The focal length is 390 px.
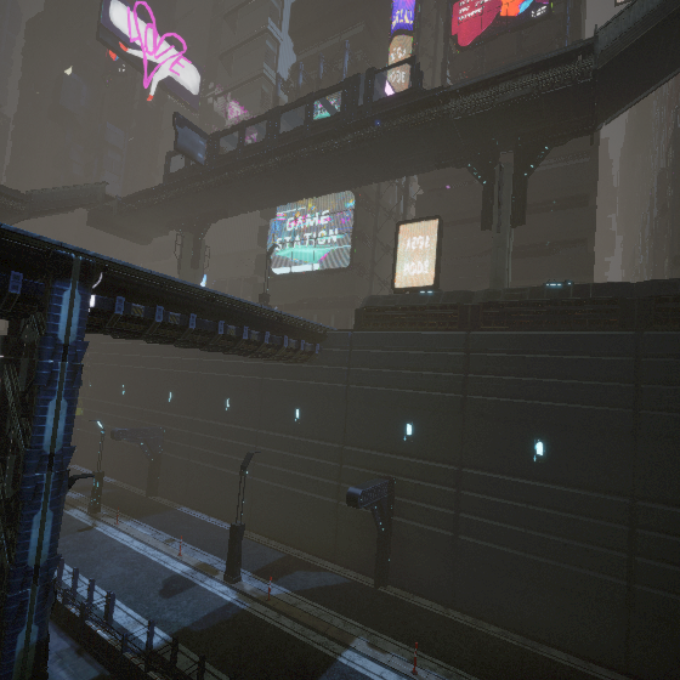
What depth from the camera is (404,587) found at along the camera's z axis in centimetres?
1742

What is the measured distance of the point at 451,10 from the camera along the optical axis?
103 feet

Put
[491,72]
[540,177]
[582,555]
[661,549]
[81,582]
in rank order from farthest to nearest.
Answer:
1. [540,177]
2. [491,72]
3. [81,582]
4. [582,555]
5. [661,549]

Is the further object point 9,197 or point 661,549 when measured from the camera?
point 9,197

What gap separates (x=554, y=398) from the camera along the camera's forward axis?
50.6ft

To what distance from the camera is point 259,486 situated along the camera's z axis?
22.3 m

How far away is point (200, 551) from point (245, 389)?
922 cm

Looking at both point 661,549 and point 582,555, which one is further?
point 582,555

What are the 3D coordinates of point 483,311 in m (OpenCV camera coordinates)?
(6.43, -1.23, 17.73)

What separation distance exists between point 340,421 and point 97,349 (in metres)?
25.6

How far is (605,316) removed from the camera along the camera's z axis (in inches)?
605

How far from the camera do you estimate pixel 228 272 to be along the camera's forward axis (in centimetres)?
4867

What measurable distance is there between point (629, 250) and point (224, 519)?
7565cm

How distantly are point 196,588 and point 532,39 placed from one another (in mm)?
40683

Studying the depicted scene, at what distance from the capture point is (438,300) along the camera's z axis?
62.6ft

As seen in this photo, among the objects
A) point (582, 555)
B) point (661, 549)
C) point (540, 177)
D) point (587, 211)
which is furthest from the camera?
point (540, 177)

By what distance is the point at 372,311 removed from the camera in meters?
20.7

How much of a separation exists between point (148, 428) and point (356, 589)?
697 inches

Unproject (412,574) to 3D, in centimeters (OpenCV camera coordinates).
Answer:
(328, 1077, 1735)

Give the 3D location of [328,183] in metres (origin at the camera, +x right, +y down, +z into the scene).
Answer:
(-0.87, -11.00, 28.16)

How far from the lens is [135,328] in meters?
12.6

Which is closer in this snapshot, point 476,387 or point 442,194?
point 476,387

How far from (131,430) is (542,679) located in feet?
81.7
